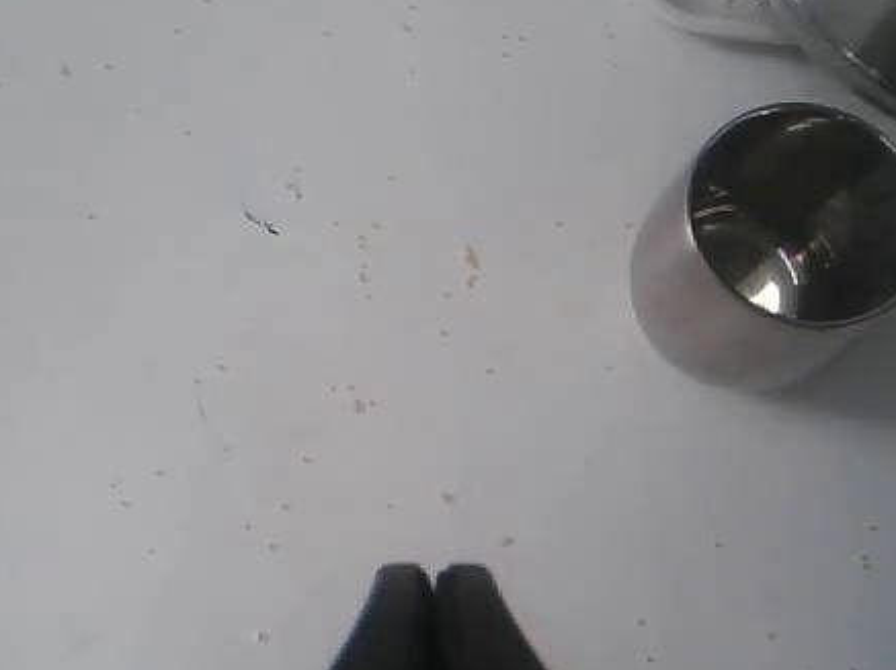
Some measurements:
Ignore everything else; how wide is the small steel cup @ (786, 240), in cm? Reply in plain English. The breadth of the small steel cup @ (786, 240) is about 8.7 cm.
